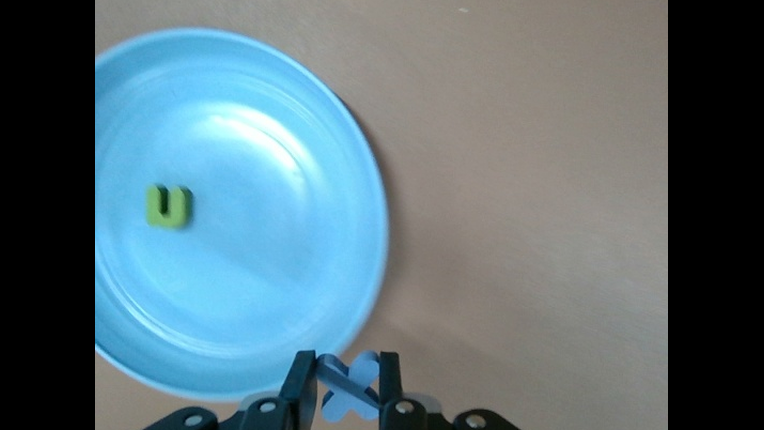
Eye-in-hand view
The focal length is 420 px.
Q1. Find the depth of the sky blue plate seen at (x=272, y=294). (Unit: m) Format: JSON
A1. {"value_m": 0.241}

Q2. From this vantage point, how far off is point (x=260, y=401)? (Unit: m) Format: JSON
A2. {"value_m": 0.117}

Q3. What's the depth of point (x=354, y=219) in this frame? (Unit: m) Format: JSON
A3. {"value_m": 0.225}

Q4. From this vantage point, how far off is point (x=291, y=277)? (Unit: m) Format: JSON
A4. {"value_m": 0.239}

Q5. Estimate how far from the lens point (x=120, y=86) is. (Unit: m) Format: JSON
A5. {"value_m": 0.223}

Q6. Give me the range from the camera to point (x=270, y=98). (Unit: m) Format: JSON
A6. {"value_m": 0.224}

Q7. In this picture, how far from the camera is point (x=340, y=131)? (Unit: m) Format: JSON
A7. {"value_m": 0.217}

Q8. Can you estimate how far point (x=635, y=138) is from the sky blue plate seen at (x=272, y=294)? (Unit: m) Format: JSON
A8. {"value_m": 0.219}

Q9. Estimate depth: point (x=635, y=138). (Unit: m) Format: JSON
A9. {"value_m": 0.226}

